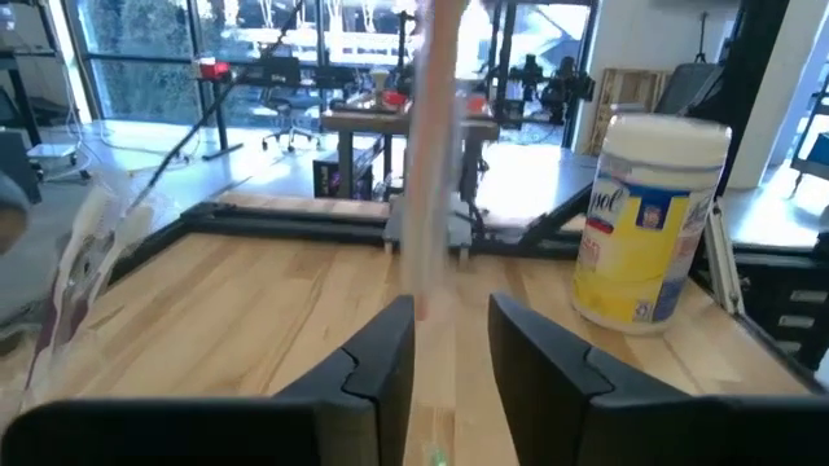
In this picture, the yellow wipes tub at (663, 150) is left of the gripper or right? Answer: right
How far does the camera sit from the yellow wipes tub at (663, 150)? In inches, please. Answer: 14.3
